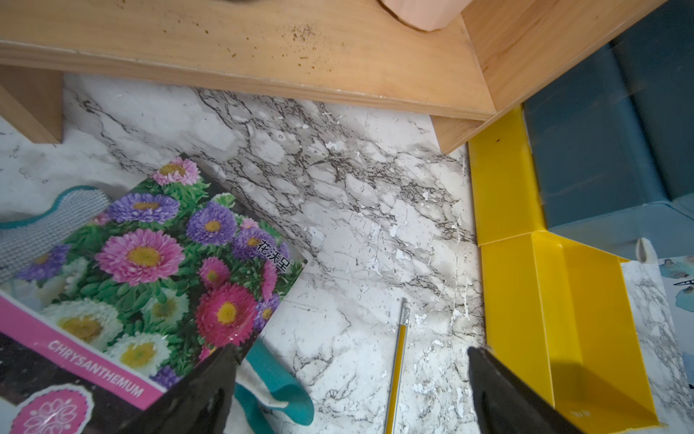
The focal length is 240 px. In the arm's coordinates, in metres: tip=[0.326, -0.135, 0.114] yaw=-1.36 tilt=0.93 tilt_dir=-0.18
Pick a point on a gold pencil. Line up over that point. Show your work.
Gold pencil: at (398, 364)
Spot straight below the gripper: (288, 341)
Gap right in the image ≈ 0.095 m
Gap up in the image ≈ -0.018 m
Image right, in the arm's axes = (cos(yaw), sin(yaw)) = (cos(-1.36), sin(-1.36)) = (0.209, -0.978)
Image up, in the arm's axes = (-sin(yaw), cos(yaw)) = (0.978, 0.209)
Move = gap right × image right + gap up × image up = 0.095 × (0.209, -0.978) + (-0.018) × (0.978, 0.209) = (0.002, -0.097) m
New position = tip + move = (0.326, -0.135) + (0.002, -0.097) = (0.328, -0.232) m
Length of the move = √(0.002² + (-0.097)²) = 0.097 m
Lined up before the move (within 0.02 m)? 0.097 ≥ 0.02, so no
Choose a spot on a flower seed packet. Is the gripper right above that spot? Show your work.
Flower seed packet: at (167, 282)
Spot straight below the gripper: (288, 341)
Gap right in the image ≈ -0.078 m
Gap up in the image ≈ 0.033 m
Image right, in the arm's axes = (cos(yaw), sin(yaw)) = (cos(-1.36), sin(-1.36)) = (0.209, -0.978)
Image up, in the arm's axes = (-sin(yaw), cos(yaw)) = (0.978, 0.209)
Move = gap right × image right + gap up × image up = -0.078 × (0.209, -0.978) + 0.033 × (0.978, 0.209) = (0.016, 0.083) m
New position = tip + move = (0.326, -0.135) + (0.016, 0.083) = (0.342, -0.052) m
Length of the move = √(0.016² + 0.083²) = 0.085 m
Lined up (within 0.02 m)? 0.085 ≥ 0.02, so no
